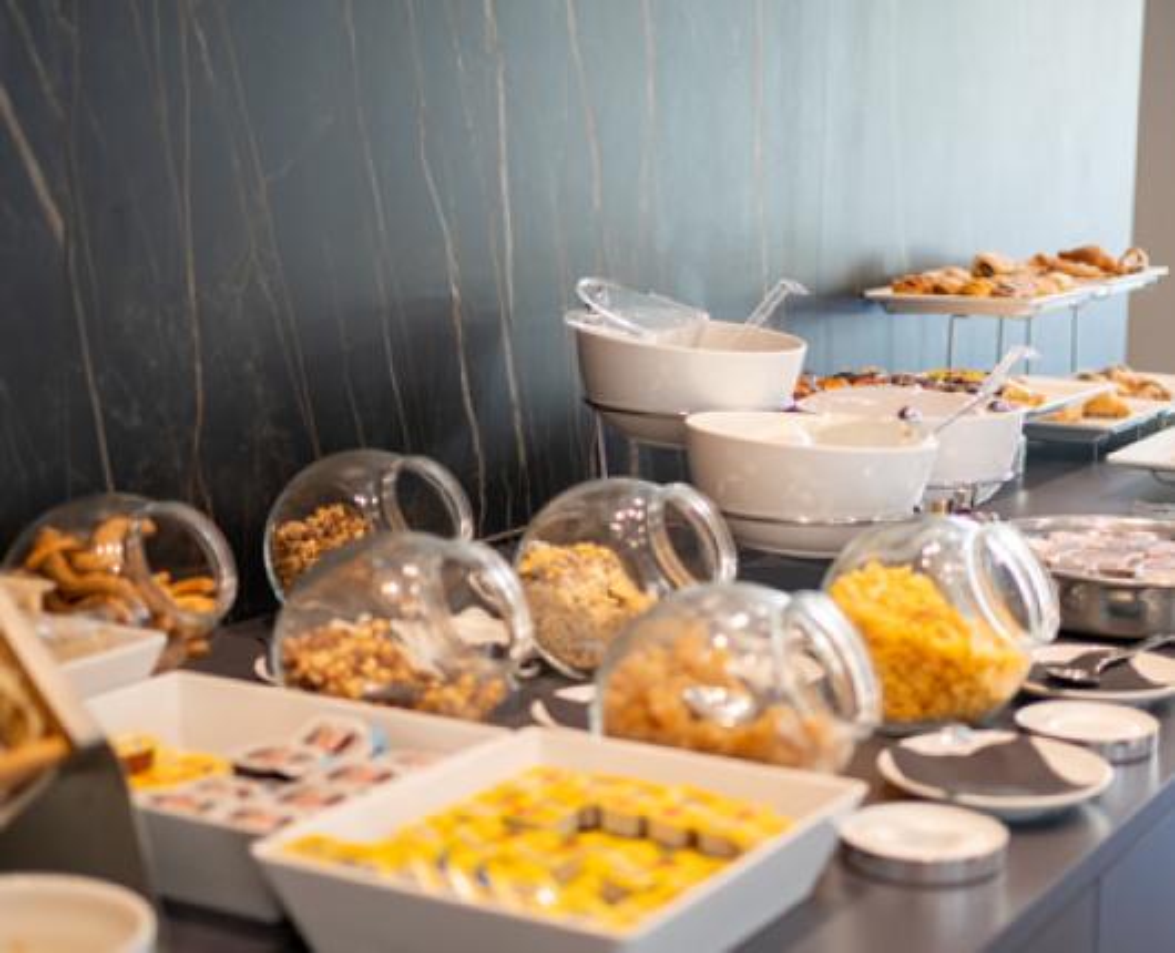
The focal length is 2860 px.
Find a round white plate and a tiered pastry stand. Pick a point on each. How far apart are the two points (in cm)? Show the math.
Round white plate: pixel (1007, 805), depth ≈ 199.1 cm
Tiered pastry stand: pixel (1014, 309), depth ≈ 346.3 cm
Offset across the image ≈ 48.7 cm
Depth offset = 346.3 - 199.1 = 147.2 cm
Distance = √(offset across the image² + depth offset²) = √(48.7² + 147.2²) = 155.0 cm
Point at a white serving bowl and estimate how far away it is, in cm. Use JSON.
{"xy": [808, 464], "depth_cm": 248.3}
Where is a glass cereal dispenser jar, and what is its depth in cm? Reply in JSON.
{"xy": [741, 677], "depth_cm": 194.4}
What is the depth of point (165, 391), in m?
2.400
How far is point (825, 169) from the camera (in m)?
3.440
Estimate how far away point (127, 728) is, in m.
2.014
